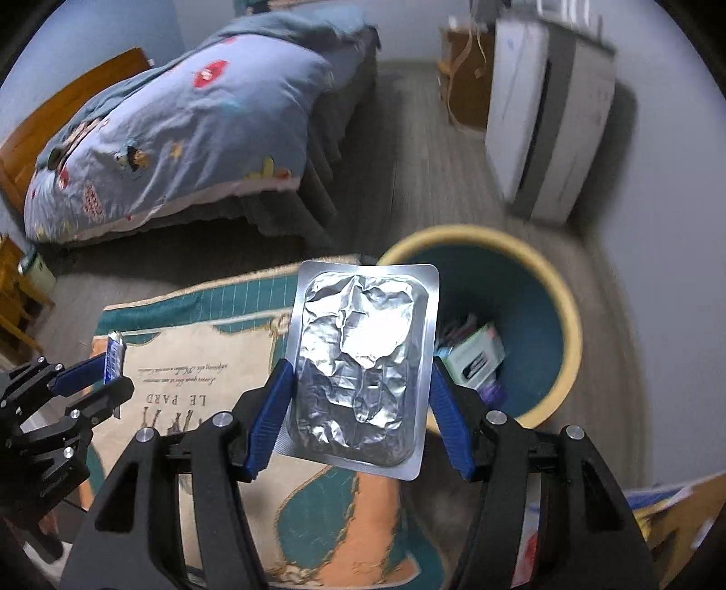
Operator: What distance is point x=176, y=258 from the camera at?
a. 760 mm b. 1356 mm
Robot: a
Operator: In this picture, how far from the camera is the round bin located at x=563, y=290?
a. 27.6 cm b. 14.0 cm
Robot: a
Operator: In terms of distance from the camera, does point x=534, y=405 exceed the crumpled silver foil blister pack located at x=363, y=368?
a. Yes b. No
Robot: a
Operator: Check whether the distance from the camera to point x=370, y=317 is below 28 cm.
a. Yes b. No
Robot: a
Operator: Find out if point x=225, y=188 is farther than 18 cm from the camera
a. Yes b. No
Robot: a
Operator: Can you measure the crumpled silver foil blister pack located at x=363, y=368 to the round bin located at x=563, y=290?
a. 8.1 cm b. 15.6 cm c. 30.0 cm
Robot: c
